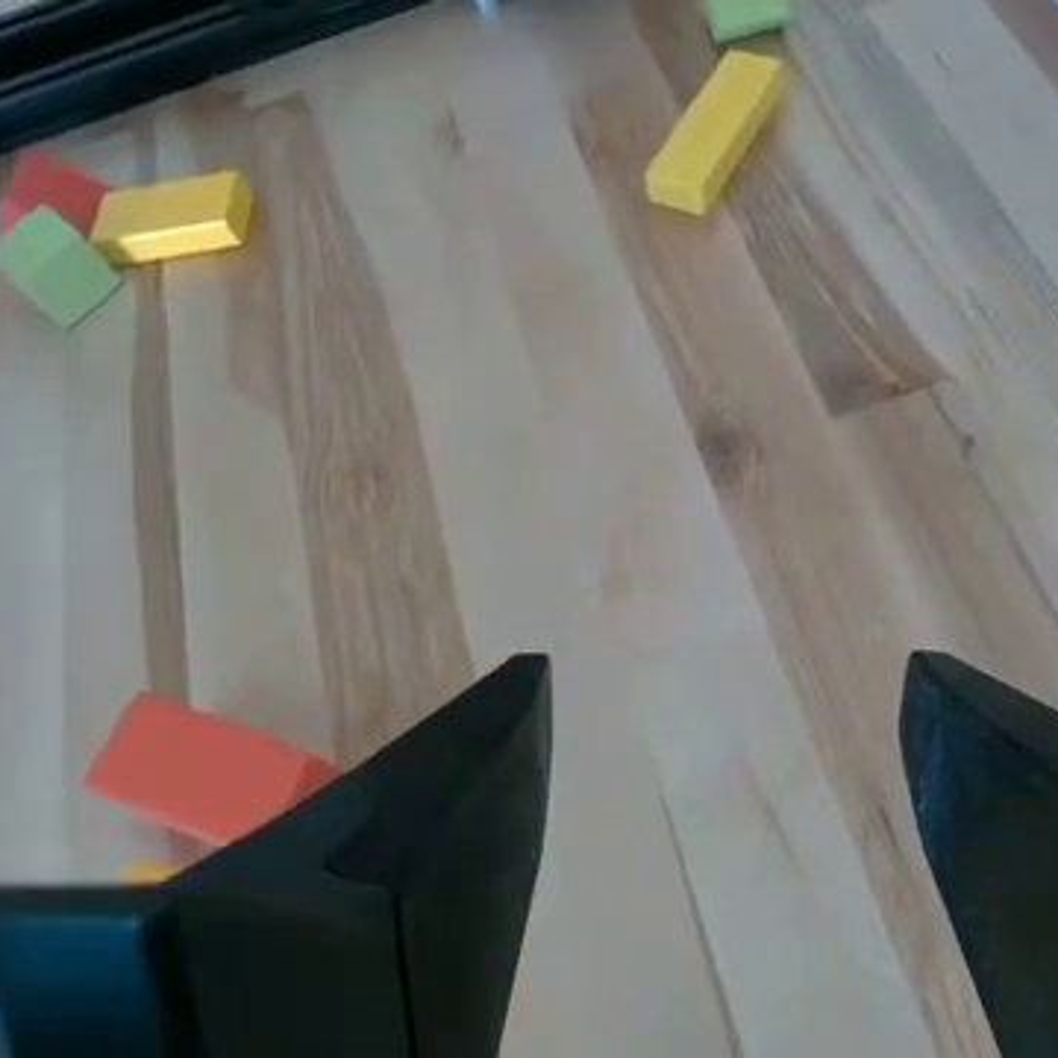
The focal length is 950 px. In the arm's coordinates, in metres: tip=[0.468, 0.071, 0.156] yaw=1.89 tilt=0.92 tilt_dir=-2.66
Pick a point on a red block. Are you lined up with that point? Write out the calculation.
Red block: pixel (192, 768)
Going straight down, the gripper lands at: (811, 921)
Offset right in the picture ≈ -0.160 m
Offset up in the picture ≈ 0.037 m
Picture right, in the arm's axes = (cos(yaw), sin(yaw)) = (cos(1.89), sin(1.89)) = (-0.314, 0.949)
Picture up, in the arm's axes = (-sin(yaw), cos(yaw)) = (-0.949, -0.314)
Move = offset right × picture right + offset up × picture up = -0.160 × (-0.314, 0.949) + 0.037 × (-0.949, -0.314) = (0.015, -0.163) m
Goal = tip + move = (0.468, 0.071) + (0.015, -0.163) = (0.483, -0.092) m
Length of the move = √(0.015² + (-0.163)²) = 0.164 m
Lined up (within 0.02 m)? 0.164 ≥ 0.02, so no
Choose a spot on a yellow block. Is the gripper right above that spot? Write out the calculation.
Yellow block: pixel (733, 104)
Going straight down, the gripper lands at: (811, 921)
Offset right in the picture ≈ -0.003 m
Offset up in the picture ≈ 0.287 m
Picture right, in the arm's axes = (cos(yaw), sin(yaw)) = (cos(1.89), sin(1.89)) = (-0.314, 0.949)
Picture up, in the arm's axes = (-sin(yaw), cos(yaw)) = (-0.949, -0.314)
Move = offset right × picture right + offset up × picture up = -0.003 × (-0.314, 0.949) + 0.287 × (-0.949, -0.314) = (-0.271, -0.093) m
Goal = tip + move = (0.468, 0.071) + (-0.271, -0.093) = (0.197, -0.022) m
Length of the move = √((-0.271)² + (-0.093)²) = 0.287 m
Lined up (within 0.02 m)? 0.287 ≥ 0.02, so no
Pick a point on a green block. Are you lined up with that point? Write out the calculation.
Green block: pixel (42, 254)
Going straight down, the gripper lands at: (811, 921)
Offset right in the picture ≈ -0.274 m
Offset up in the picture ≈ 0.243 m
Picture right, in the arm's axes = (cos(yaw), sin(yaw)) = (cos(1.89), sin(1.89)) = (-0.314, 0.949)
Picture up, in the arm's axes = (-sin(yaw), cos(yaw)) = (-0.949, -0.314)
Move = offset right × picture right + offset up × picture up = -0.274 × (-0.314, 0.949) + 0.243 × (-0.949, -0.314) = (-0.145, -0.336) m
Goal = tip + move = (0.468, 0.071) + (-0.145, -0.336) = (0.323, -0.265) m
Length of the move = √((-0.145)² + (-0.336)²) = 0.366 m
Lined up (within 0.02 m)? 0.366 ≥ 0.02, so no
